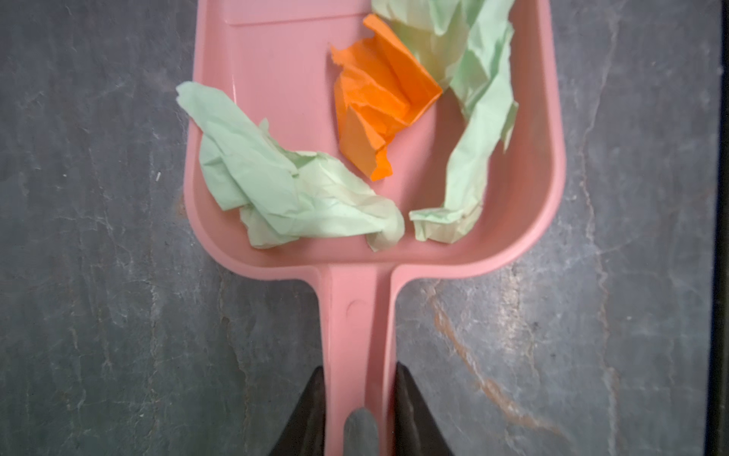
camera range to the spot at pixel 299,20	12.4 centimeters
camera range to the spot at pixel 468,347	12.9 centimeters
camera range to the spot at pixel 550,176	8.3 centimeters
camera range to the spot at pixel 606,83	12.4 centimeters
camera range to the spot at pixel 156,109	16.0 centimeters
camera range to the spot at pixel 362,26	12.1 centimeters
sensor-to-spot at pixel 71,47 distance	17.2 centimeters
